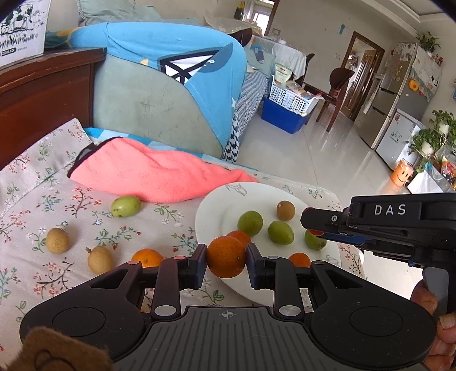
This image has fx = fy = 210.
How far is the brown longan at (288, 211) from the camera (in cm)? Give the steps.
Real size ≈ 2.8 cm
Edge pixels: (276, 211), (295, 211)
Size in the image = 295 − 276 = 19 px
Depth = focal length × real size ÷ size in the image = 210 × 2.8 ÷ 19 = 30.9 cm
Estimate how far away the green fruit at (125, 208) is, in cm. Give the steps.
Real size ≈ 2.5 cm
Edge pixels: (125, 195), (125, 217)
Size in the image = 217 − 195 = 22 px
Depth = focal length × real size ÷ size in the image = 210 × 2.5 ÷ 22 = 23.9 cm
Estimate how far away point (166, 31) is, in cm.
28.6
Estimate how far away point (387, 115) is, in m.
2.13
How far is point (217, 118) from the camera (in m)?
0.37
